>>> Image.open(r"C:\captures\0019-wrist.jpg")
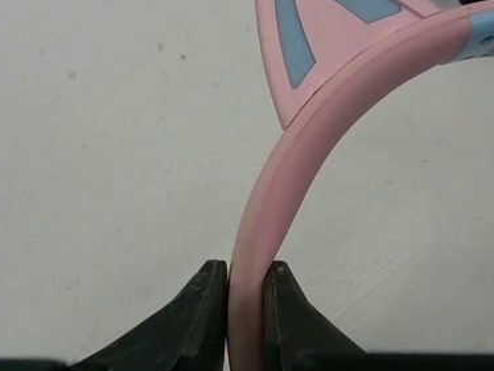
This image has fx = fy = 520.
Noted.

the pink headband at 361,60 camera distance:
0.127m
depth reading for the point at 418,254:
0.406m
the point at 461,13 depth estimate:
0.129m
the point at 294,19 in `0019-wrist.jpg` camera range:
0.131m
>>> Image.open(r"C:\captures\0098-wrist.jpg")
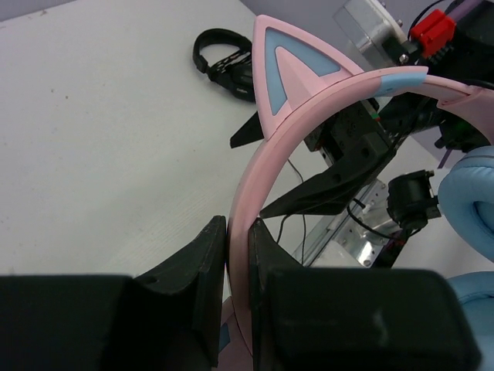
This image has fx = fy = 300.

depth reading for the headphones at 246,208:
0.126m
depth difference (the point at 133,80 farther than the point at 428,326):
0.568m
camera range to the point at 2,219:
0.431m
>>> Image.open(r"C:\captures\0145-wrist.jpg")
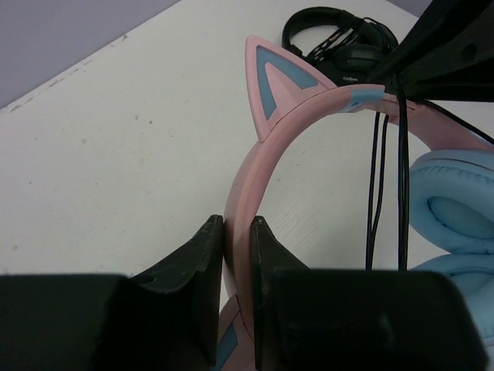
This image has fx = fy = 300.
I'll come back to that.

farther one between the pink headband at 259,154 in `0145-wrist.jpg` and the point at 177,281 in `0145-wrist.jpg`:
the pink headband at 259,154 in `0145-wrist.jpg`
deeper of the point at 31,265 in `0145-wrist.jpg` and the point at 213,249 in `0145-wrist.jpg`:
the point at 31,265 in `0145-wrist.jpg`
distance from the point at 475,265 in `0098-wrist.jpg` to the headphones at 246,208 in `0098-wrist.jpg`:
0.752m
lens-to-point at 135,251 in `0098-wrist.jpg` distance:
0.469m
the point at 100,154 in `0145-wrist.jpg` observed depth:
0.466m
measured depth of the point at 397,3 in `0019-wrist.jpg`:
0.133m
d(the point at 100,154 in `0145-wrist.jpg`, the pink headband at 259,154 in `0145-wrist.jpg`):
0.409m
